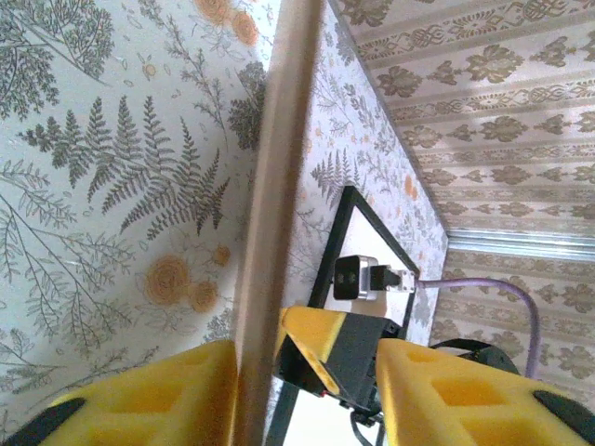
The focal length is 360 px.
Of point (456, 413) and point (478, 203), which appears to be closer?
point (456, 413)

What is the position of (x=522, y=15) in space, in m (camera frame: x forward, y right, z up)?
(0.430, 0.265, 0.250)

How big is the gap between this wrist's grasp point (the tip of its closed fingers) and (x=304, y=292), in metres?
0.348

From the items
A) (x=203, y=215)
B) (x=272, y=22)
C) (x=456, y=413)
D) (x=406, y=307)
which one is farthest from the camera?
(x=406, y=307)

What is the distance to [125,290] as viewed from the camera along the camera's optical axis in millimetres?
257

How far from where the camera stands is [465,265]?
973mm

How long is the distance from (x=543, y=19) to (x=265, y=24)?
334mm

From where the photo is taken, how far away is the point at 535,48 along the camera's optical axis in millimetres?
461

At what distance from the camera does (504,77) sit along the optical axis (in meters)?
0.513

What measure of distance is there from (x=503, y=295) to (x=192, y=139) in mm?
872

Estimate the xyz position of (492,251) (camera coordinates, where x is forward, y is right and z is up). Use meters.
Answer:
(0.947, 0.504, -0.073)

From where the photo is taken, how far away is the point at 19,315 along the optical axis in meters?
0.207

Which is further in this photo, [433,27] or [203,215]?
[433,27]

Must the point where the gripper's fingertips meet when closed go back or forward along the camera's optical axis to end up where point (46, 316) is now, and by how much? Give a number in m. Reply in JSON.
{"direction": "forward", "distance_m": 0.124}

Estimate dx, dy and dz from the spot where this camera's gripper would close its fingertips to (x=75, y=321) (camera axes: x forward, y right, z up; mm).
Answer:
(137, -147, -29)

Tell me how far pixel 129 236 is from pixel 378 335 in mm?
188

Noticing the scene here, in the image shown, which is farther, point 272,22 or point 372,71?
point 372,71

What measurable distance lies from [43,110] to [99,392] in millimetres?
209

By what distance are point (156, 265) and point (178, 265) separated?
0.019 meters

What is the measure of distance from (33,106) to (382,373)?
236 millimetres

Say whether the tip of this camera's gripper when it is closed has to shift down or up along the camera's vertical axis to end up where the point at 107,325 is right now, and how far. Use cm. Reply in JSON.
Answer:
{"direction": "down", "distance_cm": 3.6}

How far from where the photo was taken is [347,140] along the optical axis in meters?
0.500

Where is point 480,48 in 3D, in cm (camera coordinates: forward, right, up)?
(48.6, 24.3, 23.7)

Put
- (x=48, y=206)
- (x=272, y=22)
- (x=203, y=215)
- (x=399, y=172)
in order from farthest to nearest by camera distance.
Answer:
(x=399, y=172) → (x=272, y=22) → (x=203, y=215) → (x=48, y=206)

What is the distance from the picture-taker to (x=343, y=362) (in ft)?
0.759

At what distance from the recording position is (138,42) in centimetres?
25.5

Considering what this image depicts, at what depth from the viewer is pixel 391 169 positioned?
0.633 metres
